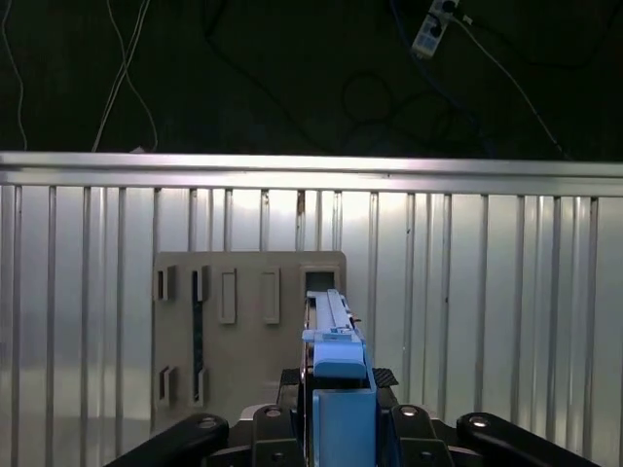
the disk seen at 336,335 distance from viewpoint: 157 millimeters
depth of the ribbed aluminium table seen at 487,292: 417 millimeters
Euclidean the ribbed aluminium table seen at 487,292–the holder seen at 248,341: 263 millimeters
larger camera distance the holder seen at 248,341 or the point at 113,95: the point at 113,95
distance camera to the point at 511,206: 416 millimeters
